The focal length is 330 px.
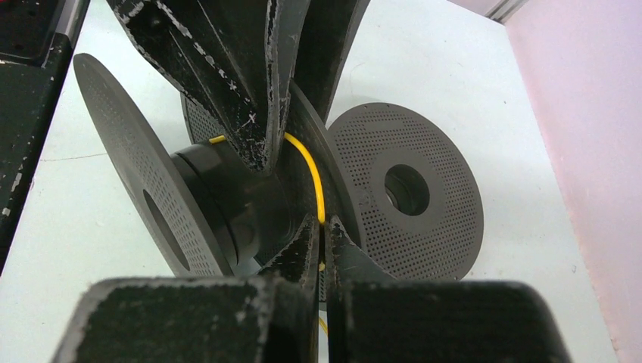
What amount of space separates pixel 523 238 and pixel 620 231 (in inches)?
6.38

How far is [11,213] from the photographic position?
242 mm

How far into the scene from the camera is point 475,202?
0.355 metres

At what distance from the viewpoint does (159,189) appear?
14.3 cm

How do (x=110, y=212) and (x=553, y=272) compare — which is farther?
(x=553, y=272)

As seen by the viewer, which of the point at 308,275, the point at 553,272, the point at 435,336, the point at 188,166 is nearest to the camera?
the point at 435,336

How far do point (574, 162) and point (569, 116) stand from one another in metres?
0.084

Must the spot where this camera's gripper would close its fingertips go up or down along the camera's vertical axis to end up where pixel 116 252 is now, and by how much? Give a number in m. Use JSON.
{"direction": "down", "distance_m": 0.039}

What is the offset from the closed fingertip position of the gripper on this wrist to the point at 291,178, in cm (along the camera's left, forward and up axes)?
(1.6, 2.2, 1.9)

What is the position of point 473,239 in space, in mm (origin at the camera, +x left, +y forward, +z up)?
(-154, 334, -58)

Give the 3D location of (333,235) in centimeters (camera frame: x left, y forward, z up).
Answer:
(-0.3, 11.2, -1.8)

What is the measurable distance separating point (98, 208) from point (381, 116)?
0.273 m

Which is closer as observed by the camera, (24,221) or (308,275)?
(308,275)

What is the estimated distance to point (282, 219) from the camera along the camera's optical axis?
187 mm

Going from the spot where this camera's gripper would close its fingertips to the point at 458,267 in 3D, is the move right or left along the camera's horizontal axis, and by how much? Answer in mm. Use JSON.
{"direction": "right", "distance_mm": 130}

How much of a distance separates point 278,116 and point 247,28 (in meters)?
0.032

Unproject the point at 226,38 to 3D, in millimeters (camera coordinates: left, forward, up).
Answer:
(33, 109, 49)

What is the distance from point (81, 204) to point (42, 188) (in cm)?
3.0

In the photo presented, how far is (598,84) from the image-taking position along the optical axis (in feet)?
1.758

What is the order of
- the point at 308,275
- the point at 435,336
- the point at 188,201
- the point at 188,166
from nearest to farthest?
the point at 435,336 < the point at 308,275 < the point at 188,201 < the point at 188,166

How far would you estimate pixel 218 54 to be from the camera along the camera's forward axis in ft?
0.373

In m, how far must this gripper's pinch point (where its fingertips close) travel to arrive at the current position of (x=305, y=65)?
0.077

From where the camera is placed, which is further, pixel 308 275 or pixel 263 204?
pixel 263 204

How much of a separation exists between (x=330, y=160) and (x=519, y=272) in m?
0.419

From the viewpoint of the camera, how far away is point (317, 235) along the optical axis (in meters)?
0.114

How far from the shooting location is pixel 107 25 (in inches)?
12.86

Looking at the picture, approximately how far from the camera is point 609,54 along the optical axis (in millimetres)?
527
